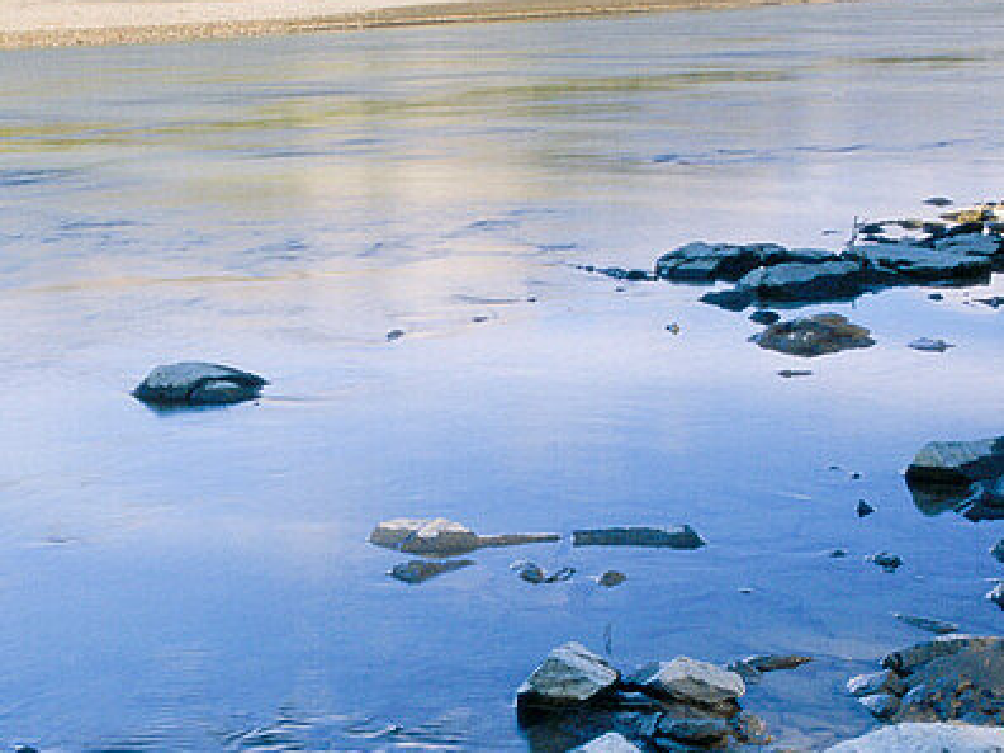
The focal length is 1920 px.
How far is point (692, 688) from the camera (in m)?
5.930
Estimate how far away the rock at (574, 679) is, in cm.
596.5
